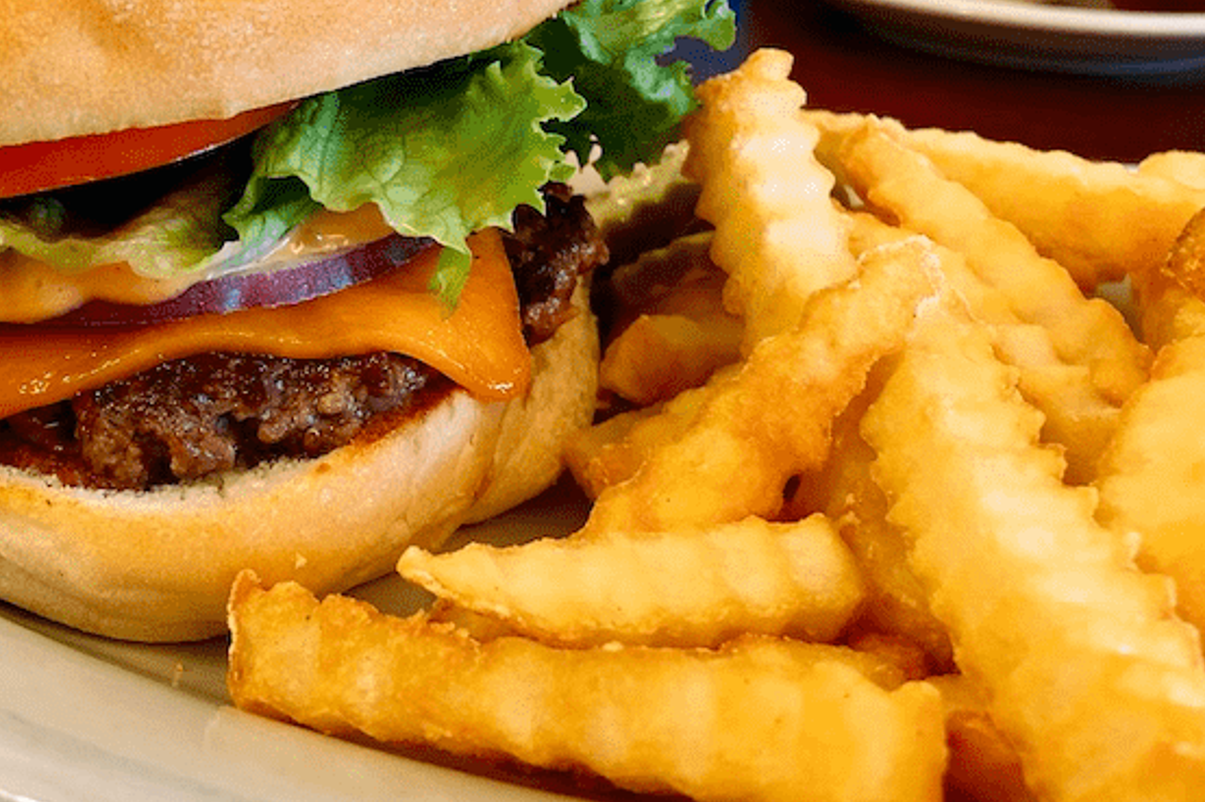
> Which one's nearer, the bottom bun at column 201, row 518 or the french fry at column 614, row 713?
french fry
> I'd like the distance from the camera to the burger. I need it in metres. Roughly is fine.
0.26
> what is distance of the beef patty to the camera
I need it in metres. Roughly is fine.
0.24
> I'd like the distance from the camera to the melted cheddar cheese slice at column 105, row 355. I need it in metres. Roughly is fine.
0.25
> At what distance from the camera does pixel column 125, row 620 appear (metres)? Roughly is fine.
0.24
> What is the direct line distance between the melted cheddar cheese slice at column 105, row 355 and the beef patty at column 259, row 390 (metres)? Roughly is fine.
0.02
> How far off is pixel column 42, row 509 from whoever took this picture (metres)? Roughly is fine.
0.24
